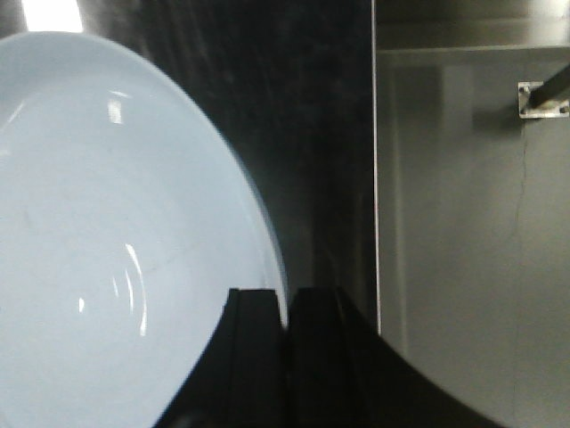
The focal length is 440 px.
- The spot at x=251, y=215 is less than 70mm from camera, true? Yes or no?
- no
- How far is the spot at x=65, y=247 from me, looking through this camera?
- I'd estimate 173mm.
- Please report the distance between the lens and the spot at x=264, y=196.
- Roughly 216mm.
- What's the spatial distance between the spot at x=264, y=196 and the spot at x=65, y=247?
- ~89mm
